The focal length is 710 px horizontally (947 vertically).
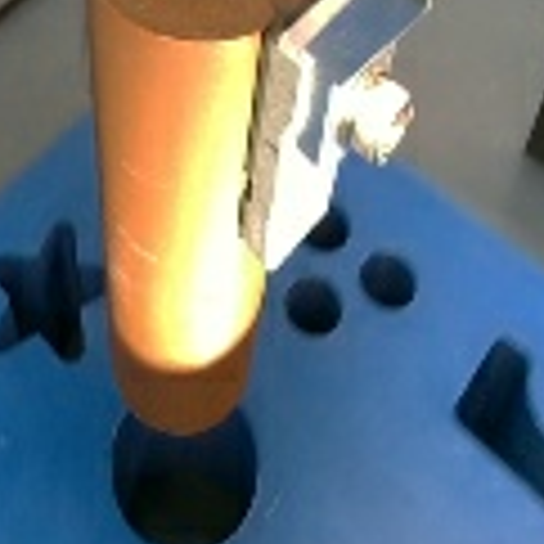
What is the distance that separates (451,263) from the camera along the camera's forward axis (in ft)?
0.807

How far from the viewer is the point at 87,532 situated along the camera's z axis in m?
0.191

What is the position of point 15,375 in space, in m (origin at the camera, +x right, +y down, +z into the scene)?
(-0.080, 0.024, 0.212)

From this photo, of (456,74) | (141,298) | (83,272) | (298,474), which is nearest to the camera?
(141,298)

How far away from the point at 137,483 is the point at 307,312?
0.241 feet

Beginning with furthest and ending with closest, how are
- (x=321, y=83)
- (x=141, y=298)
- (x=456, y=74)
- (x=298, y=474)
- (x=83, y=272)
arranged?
(x=456, y=74) → (x=83, y=272) → (x=298, y=474) → (x=141, y=298) → (x=321, y=83)

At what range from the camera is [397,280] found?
0.252 meters

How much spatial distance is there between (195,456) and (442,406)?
0.082 m

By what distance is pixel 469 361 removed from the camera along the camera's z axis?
0.748 ft

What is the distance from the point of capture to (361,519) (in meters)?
0.201

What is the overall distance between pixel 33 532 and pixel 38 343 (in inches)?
1.90

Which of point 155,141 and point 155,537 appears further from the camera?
point 155,537

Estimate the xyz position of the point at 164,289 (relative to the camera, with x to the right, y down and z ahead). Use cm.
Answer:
(-2.3, 0.3, 14.6)

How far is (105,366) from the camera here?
217mm

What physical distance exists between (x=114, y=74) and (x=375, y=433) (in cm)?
12.7

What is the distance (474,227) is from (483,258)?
0.010 m

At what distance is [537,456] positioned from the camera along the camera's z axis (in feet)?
0.745

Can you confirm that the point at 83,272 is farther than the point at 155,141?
Yes

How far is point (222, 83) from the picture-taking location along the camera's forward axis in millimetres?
113

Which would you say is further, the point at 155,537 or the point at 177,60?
the point at 155,537

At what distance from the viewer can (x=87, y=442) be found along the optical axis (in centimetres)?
20.4

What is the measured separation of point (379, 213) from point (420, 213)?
0.045 feet

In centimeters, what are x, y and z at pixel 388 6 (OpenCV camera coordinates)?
(1.7, -3.0, 10.9)
